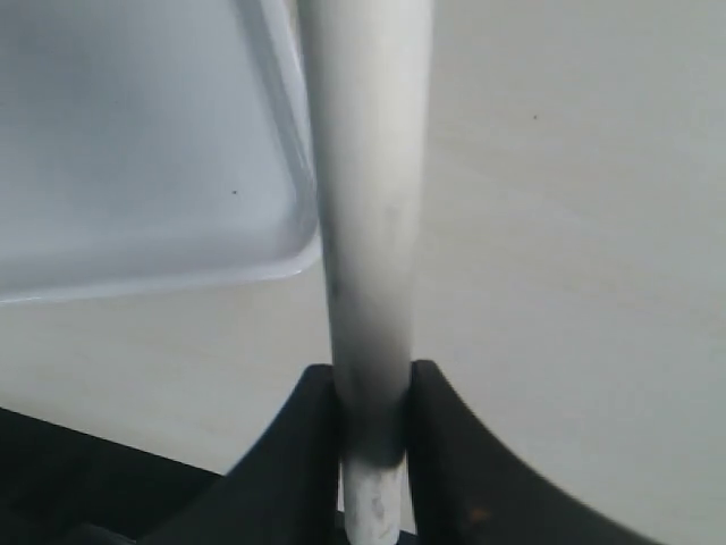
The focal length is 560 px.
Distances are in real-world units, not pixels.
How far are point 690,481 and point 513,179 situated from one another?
158 mm

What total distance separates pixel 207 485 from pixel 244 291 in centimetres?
13.0

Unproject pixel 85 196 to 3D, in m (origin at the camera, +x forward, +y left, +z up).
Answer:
(0.217, 0.106, 0.021)

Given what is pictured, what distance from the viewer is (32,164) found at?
0.214m

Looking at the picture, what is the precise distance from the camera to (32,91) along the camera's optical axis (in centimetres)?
19.8

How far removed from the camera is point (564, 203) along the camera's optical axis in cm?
18.6

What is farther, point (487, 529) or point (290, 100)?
point (290, 100)

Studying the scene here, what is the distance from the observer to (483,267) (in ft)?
0.666

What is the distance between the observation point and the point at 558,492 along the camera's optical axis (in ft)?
0.232

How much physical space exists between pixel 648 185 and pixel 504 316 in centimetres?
6.7

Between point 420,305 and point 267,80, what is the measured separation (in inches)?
3.92

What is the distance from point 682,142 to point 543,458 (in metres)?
0.144

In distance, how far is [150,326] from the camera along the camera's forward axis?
0.247 meters

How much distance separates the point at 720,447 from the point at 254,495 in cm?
22.5

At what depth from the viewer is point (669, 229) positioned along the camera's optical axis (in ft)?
0.605

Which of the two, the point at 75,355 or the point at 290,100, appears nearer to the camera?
the point at 290,100

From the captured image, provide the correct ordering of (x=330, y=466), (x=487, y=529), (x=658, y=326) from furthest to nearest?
(x=658, y=326) > (x=330, y=466) > (x=487, y=529)

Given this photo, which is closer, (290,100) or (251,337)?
(290,100)

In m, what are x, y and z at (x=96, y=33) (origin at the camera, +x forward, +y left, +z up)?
(0.184, 0.086, 0.071)

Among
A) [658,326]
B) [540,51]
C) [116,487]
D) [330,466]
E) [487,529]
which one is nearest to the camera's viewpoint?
[487,529]

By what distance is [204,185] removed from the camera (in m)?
0.206

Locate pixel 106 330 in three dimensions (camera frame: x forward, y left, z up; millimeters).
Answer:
(253, 115, -36)

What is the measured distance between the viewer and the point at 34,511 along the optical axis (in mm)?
332
